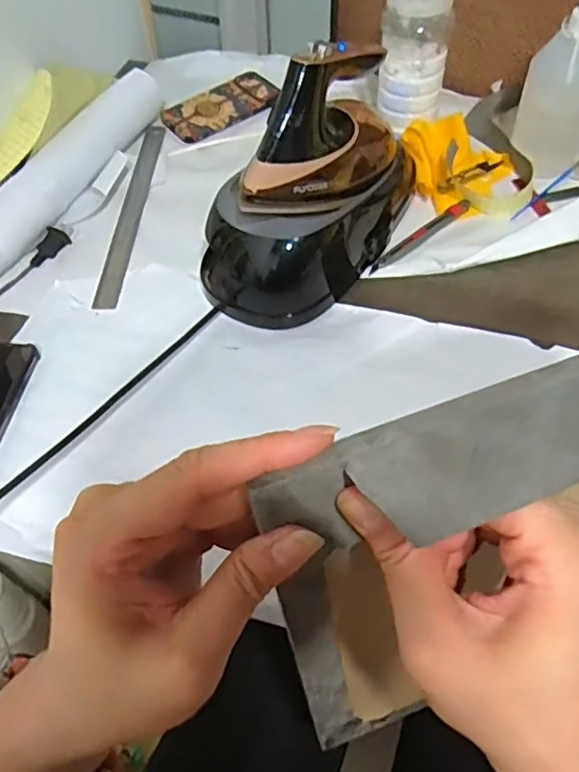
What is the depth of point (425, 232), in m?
0.683
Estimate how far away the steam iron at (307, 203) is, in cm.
61.8
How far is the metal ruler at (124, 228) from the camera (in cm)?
75.1
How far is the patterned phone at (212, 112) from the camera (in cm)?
85.8
